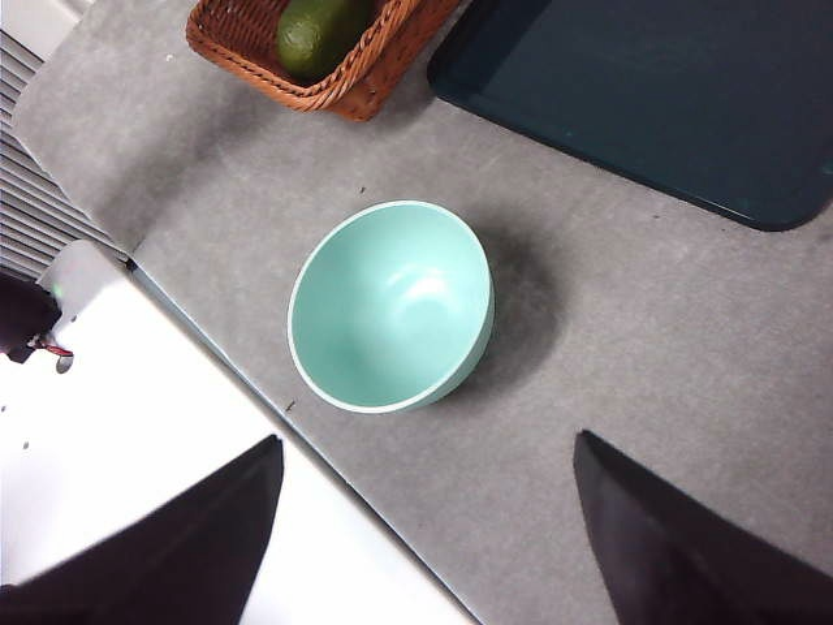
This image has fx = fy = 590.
1. A puck slides from the dark tray near (650, 90) horizontally toward the right border of the image. Will it go over the image's central vertical line?
No
2. If this image were displayed mirrored, would the part of the dark tray near (650, 90) show up on the left or right half?
Left
3. Would shifting the gripper to the left, as the camera sees it, shrink its sideways misalignment with the avocado?
Yes
